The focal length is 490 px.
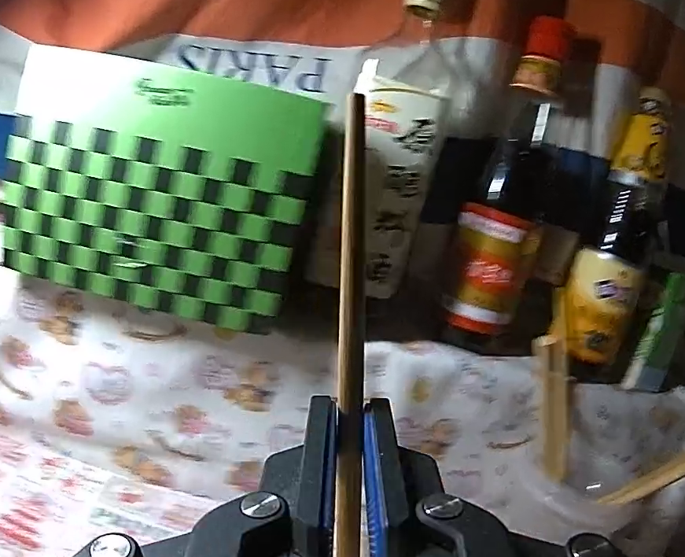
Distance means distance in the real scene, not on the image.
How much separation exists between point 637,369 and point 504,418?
0.468ft

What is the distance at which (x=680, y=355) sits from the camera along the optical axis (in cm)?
45.1

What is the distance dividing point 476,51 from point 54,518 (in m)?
0.425

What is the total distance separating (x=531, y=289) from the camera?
1.228 ft

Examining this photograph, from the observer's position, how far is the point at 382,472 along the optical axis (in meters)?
0.089

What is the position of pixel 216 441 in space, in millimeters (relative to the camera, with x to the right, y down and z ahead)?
(-85, 110, 306)

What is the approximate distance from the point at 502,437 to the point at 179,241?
26.1 cm

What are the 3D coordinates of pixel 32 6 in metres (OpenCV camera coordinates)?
(-0.217, -0.192, 0.248)

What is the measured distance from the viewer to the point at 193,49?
343mm

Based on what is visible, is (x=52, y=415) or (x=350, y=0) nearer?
(x=52, y=415)

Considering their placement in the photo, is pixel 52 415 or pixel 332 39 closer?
pixel 52 415

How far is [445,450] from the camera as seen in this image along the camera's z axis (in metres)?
0.328

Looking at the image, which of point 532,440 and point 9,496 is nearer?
point 9,496

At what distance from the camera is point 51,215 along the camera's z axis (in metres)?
0.234

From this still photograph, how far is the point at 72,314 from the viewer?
0.892ft

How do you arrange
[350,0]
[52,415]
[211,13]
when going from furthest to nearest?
[350,0]
[211,13]
[52,415]

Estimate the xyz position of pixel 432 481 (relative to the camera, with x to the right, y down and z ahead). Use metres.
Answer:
(0.018, 0.041, 0.091)

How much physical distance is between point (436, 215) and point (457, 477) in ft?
0.644

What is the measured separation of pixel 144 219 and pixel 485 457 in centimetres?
28.5

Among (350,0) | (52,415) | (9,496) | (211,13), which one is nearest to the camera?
(9,496)

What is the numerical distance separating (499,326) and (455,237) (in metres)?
0.072

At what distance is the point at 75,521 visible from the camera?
0.244 metres

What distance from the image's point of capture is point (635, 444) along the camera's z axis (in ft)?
1.135
